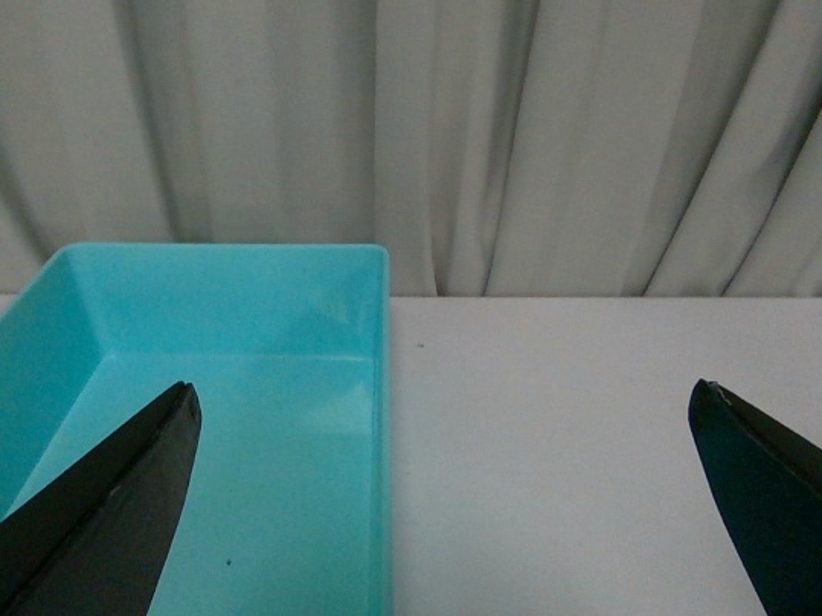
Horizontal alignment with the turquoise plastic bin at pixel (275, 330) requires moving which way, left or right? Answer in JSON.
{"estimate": "left"}
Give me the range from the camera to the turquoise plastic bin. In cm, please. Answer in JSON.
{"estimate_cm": 48.1}
